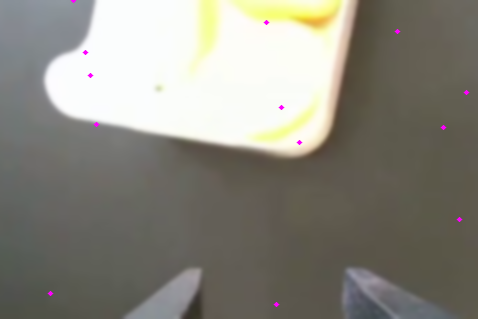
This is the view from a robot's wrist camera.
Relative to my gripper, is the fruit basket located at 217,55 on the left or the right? Left.
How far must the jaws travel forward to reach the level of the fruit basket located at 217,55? 17.1cm.
